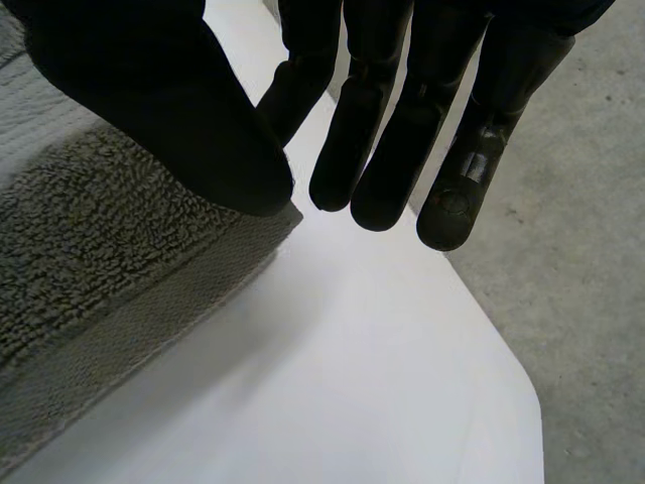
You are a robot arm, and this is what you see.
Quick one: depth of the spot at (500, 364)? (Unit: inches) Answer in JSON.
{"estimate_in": 20.5}
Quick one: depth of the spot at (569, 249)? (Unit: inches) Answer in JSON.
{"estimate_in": 19.8}
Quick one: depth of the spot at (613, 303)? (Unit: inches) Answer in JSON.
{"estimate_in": 19.5}
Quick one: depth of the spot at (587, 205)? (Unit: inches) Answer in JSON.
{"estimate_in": 19.0}
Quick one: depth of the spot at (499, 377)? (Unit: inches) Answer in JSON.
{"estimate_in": 19.7}
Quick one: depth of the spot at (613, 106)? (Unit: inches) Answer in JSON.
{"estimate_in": 17.6}
